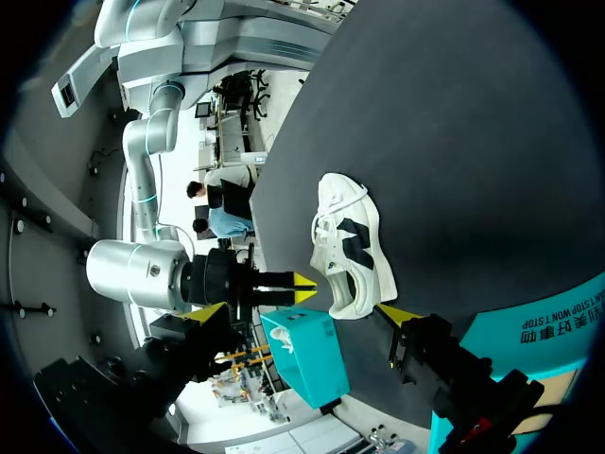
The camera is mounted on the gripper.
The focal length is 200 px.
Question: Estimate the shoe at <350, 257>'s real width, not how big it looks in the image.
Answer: 12.2 cm

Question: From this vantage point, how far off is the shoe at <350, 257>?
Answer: 32.0 cm

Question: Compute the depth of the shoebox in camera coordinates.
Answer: 46.7 cm

